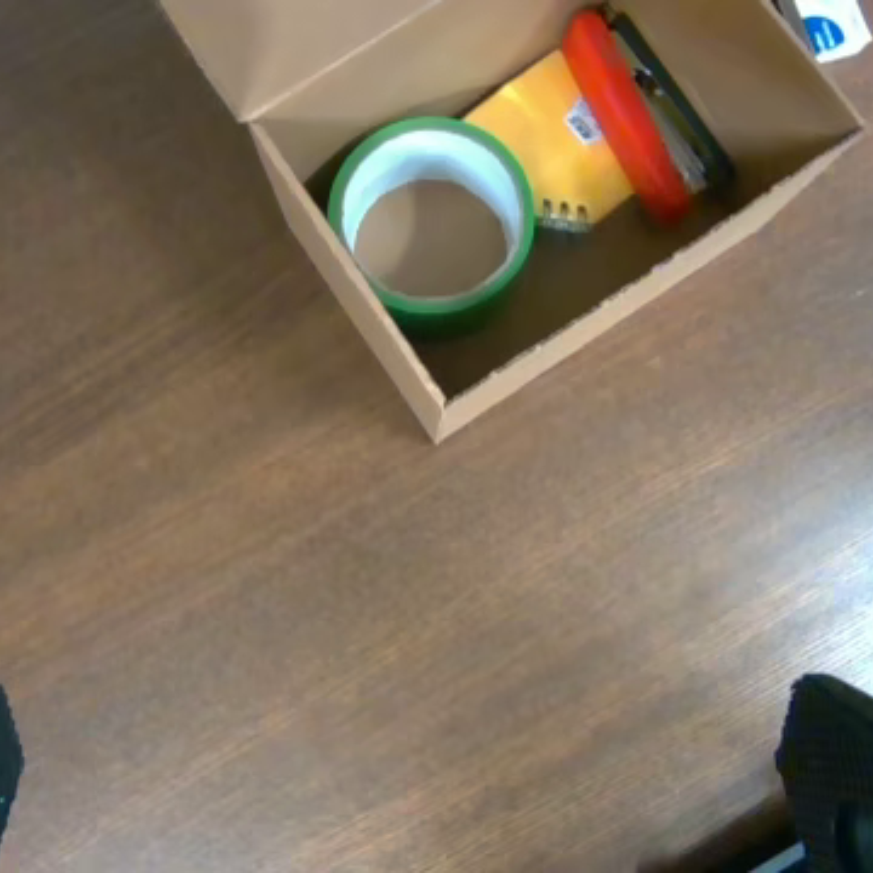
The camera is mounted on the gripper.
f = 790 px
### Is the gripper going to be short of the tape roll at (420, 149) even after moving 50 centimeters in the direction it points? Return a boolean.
False

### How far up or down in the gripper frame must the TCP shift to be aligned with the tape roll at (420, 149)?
Up 3.3 centimeters.

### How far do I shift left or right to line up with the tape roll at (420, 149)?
Right 0.5 centimeters.

